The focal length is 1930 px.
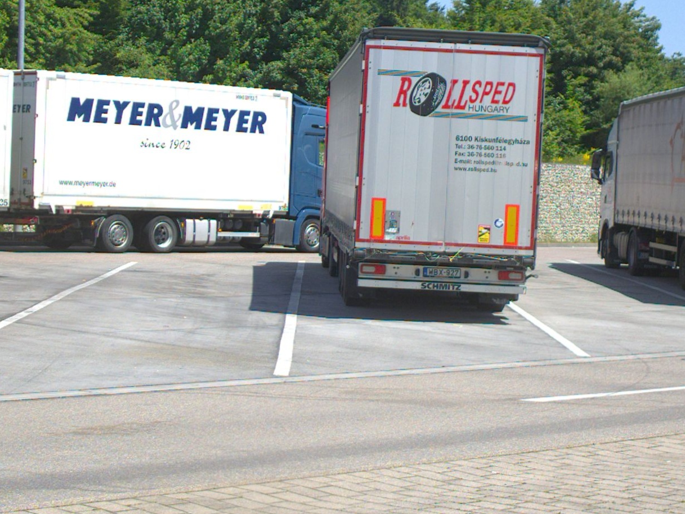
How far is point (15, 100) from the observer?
41889 millimetres

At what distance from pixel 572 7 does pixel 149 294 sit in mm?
46366

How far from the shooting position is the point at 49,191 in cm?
4279

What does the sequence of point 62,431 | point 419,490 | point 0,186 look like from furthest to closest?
point 0,186, point 62,431, point 419,490

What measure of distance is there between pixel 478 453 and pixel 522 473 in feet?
6.74

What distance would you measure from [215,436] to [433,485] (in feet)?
12.0

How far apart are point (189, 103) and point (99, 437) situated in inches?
1286

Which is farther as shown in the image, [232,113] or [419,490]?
[232,113]

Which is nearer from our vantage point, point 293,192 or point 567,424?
point 567,424

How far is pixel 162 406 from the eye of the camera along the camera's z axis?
1568 cm

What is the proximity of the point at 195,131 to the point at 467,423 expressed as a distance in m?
31.8

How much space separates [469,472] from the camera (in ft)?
34.4

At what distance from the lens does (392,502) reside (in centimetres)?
967

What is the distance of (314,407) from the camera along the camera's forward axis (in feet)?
51.5

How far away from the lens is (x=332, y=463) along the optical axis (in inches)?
465

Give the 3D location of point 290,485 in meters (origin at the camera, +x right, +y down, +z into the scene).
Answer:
(-0.27, 1.15, 9.78)

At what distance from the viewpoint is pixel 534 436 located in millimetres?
13495

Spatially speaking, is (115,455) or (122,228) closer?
(115,455)

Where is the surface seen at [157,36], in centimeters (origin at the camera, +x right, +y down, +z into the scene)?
(-541, -640, 5635)

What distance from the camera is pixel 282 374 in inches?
750

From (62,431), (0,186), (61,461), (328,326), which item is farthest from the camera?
(0,186)

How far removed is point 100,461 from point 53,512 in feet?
9.52

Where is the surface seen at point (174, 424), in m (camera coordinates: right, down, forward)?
(-1.24, 1.23, 14.29)
